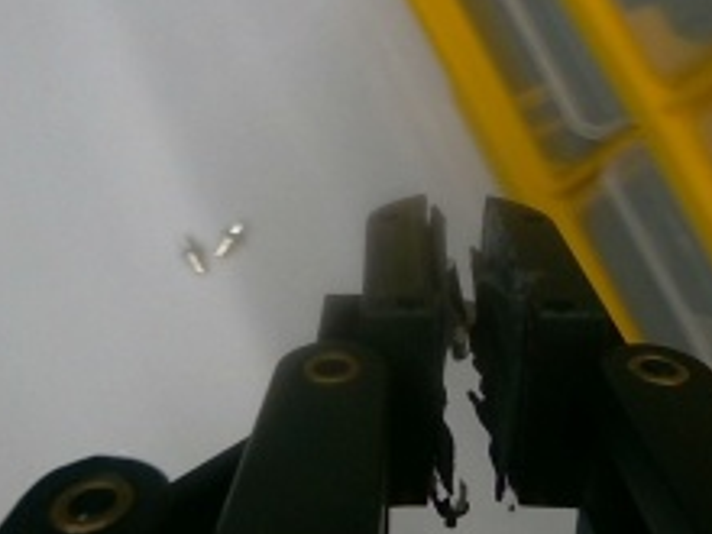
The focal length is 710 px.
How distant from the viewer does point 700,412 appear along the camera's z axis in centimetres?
6.6

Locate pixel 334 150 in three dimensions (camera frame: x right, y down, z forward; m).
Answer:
(-0.009, -0.051, 0.305)

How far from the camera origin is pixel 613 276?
0.874ft

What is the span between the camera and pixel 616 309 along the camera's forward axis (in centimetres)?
27.3

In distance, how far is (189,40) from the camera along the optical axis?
30.8 centimetres

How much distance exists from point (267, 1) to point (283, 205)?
3.73 inches

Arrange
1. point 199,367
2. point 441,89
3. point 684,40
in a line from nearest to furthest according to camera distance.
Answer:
1. point 684,40
2. point 199,367
3. point 441,89

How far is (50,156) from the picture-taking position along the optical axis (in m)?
0.299

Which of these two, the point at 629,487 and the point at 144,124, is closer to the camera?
the point at 629,487

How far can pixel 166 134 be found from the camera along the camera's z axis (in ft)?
0.993

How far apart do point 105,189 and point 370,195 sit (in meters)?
0.112

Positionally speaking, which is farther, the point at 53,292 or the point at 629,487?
the point at 53,292

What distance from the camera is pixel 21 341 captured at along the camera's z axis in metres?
0.289

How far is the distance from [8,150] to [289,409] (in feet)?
0.909

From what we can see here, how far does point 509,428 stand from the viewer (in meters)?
0.080

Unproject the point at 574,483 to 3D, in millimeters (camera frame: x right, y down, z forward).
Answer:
(25, 24, 80)

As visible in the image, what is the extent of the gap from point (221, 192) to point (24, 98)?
0.307 feet
